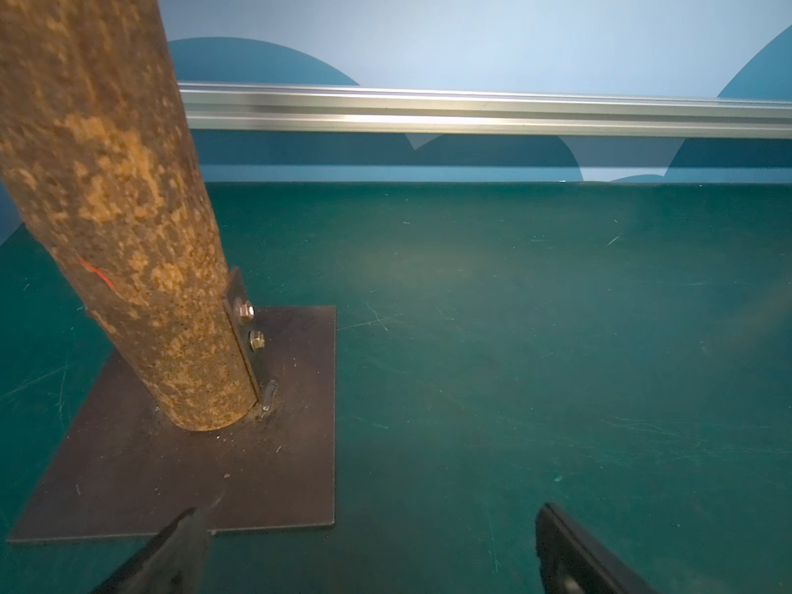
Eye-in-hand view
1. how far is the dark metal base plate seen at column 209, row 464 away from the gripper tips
11 centimeters
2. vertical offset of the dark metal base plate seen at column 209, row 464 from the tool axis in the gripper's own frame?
down 5 centimeters
